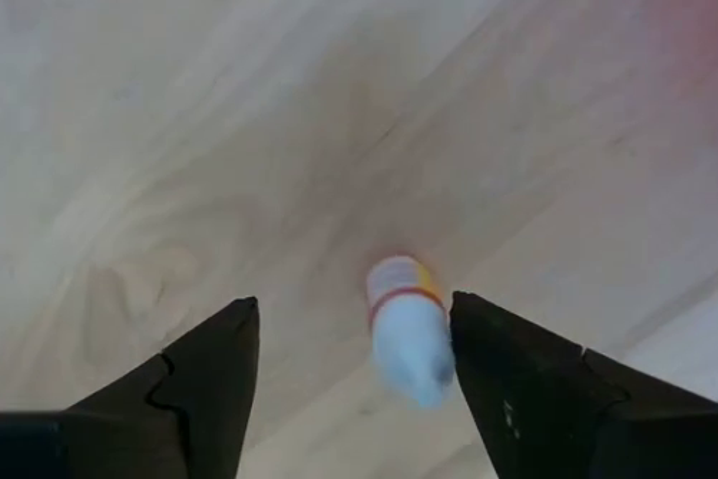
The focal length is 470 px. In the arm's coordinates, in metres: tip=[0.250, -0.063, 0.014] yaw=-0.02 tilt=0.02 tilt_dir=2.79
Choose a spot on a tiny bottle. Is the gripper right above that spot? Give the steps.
Tiny bottle: at (407, 314)
Spot straight below the gripper: (346, 271)
Gap right in the image ≈ 0.011 m
Gap up in the image ≈ 0.003 m
Image right, in the arm's axes = (cos(yaw), sin(yaw)) = (cos(-0.02), sin(-0.02)) = (1.000, -0.020)
Image up, in the arm's axes = (-sin(yaw), cos(yaw)) = (0.020, 1.000)
Move = gap right · image right + gap up · image up = 0.011 · (1.000, -0.020) + 0.003 · (0.020, 1.000) = (0.011, 0.003) m
Goal = tip + move = (0.250, -0.063) + (0.011, 0.003) = (0.261, -0.060) m
Length of the move = √(0.011² + 0.003²) = 0.011 m
Lined up (within 0.02 m)? 0.011 < 0.02, so yes
